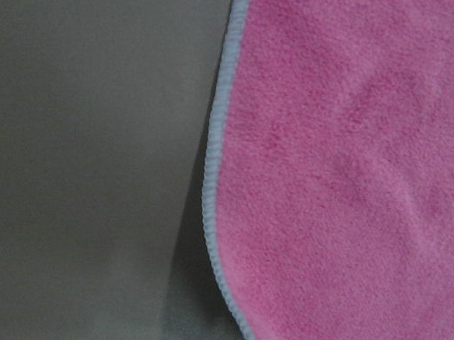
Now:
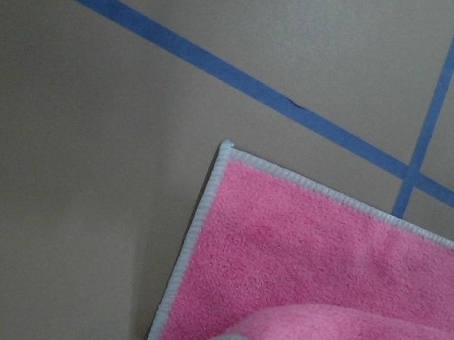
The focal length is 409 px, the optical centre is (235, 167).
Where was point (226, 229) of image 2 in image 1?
out of view
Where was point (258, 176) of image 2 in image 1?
out of view
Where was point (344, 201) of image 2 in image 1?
out of view
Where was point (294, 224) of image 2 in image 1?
out of view
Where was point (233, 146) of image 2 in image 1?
out of view
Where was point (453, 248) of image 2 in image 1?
out of view
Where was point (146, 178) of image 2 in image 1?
out of view
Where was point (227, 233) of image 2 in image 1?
out of view
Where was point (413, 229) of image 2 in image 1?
out of view
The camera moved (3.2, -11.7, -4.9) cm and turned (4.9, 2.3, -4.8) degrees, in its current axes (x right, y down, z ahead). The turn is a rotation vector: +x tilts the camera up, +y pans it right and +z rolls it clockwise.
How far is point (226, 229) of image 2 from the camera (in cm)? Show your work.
Match in image 1: out of view, so can't triangulate
Depth ~ 22.7 cm
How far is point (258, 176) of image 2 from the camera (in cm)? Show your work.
Match in image 1: out of view, so can't triangulate
Depth ~ 23.2 cm
